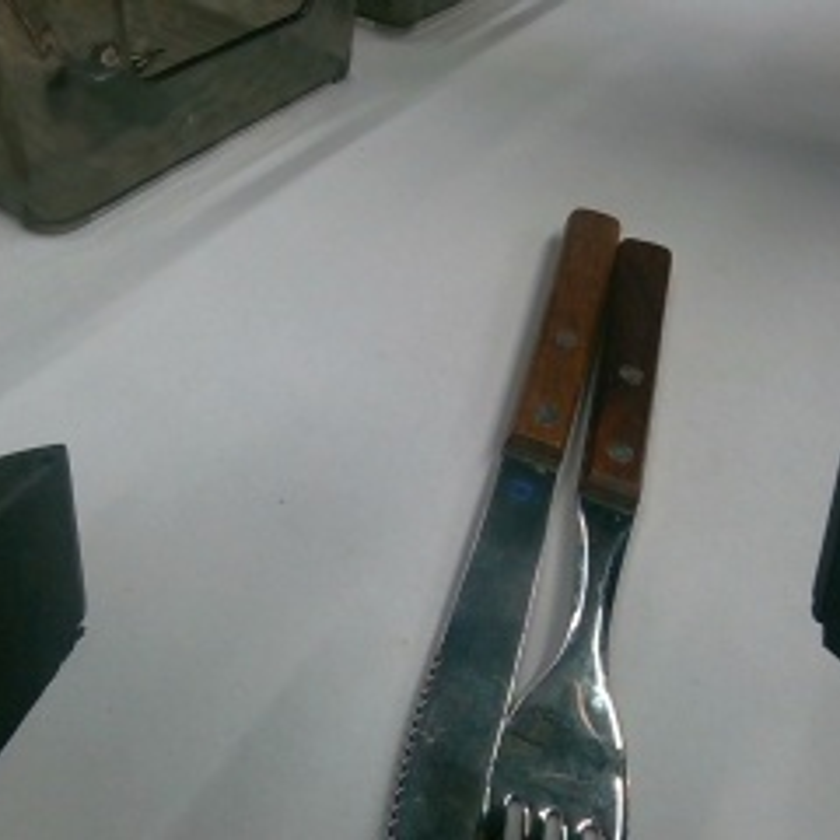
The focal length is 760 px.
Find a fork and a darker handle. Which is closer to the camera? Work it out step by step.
Fork: pixel (554, 789), depth: about 12.7 cm
Darker handle: pixel (642, 260), depth: about 21.9 cm
Depths: 12.7 < 21.9
Closer: fork
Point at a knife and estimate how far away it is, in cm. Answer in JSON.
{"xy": [474, 666], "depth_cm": 13.9}
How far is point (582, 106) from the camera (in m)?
0.305
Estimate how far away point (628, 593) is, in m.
0.158
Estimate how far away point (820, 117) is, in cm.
32.6
